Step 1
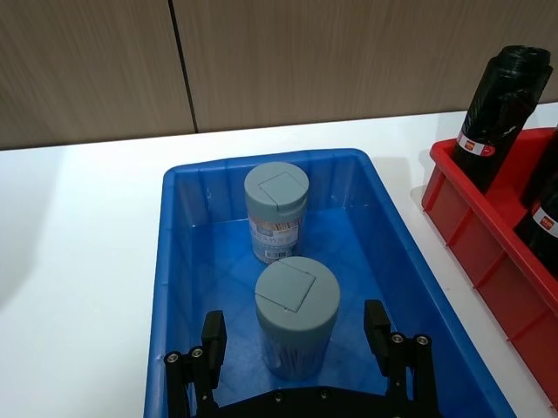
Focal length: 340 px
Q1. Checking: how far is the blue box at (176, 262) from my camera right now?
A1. The camera is 23.2 centimeters from the blue box at (176, 262).

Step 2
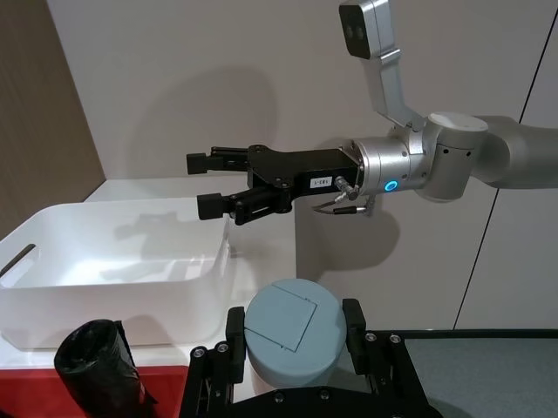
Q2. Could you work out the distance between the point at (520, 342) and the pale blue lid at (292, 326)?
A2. It comes to 136.7 centimeters.

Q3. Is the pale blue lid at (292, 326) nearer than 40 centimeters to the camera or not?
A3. Yes.

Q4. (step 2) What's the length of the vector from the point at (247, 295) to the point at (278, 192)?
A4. ~27.4 centimeters

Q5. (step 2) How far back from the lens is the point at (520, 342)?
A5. The depth is 117.6 centimeters.

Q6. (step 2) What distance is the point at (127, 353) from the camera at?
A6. It's about 27.2 centimeters away.

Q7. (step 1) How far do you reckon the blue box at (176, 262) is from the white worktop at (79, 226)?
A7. My estimate is 16.2 centimeters.

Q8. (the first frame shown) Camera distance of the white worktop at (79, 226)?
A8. Depth: 33.3 centimeters.

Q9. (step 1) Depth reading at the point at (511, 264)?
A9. About 24.6 centimeters from the camera.

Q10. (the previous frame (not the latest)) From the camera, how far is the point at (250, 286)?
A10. The depth is 28.6 centimeters.

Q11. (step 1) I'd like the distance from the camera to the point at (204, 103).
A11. The camera is 42.2 centimeters from the point at (204, 103).

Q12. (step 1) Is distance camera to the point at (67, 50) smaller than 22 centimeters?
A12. No.

